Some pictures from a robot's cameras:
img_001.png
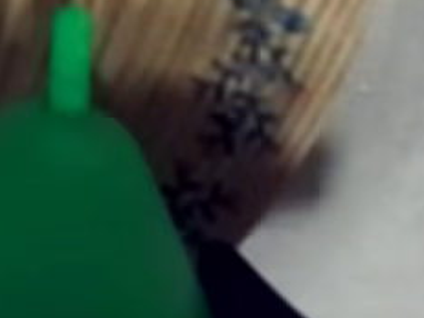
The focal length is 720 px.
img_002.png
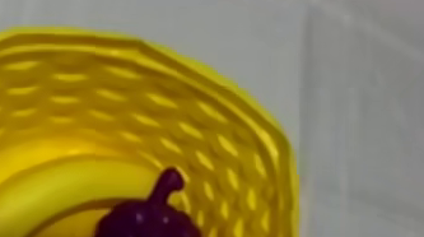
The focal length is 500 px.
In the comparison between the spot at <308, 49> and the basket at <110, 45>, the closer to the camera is the basket at <110, 45>.
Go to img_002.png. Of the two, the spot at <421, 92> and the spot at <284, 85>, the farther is the spot at <421, 92>.
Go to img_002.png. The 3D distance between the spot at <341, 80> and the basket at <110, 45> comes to 24.1 centimeters.
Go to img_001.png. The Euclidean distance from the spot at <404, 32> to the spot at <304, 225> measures 5.2 centimeters.
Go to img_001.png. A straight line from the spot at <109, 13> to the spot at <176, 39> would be 1.4 centimeters long.
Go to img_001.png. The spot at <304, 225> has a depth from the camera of 17.3 centimeters.
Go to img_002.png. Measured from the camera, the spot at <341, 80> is 40.6 centimeters away.
